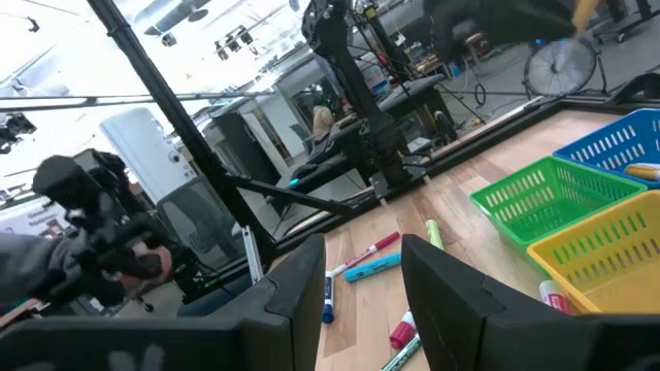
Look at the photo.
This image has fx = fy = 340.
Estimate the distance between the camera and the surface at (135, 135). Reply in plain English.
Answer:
Measured from the camera, the surface at (135, 135) is 348.1 centimeters away.
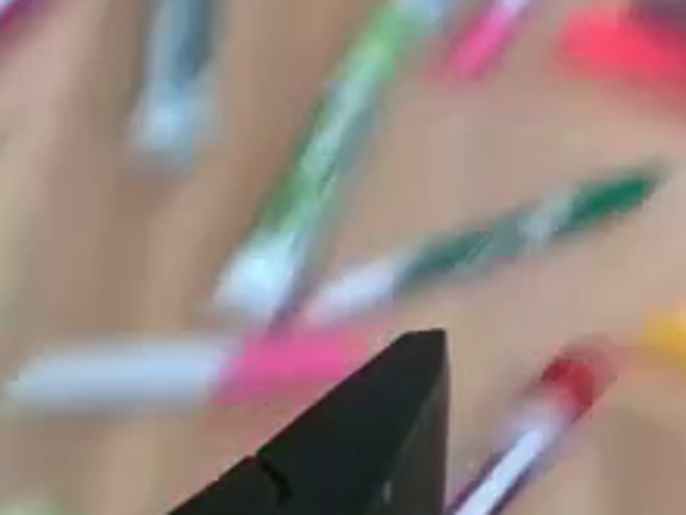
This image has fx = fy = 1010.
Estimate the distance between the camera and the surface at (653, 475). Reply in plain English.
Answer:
Measured from the camera, the surface at (653, 475) is 29.6 centimeters away.
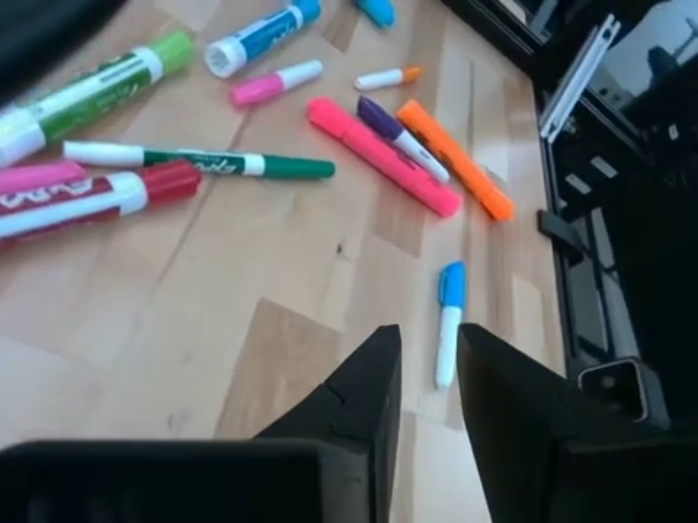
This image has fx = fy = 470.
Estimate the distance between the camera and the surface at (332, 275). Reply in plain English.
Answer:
Measured from the camera, the surface at (332, 275) is 26.0 centimeters away.
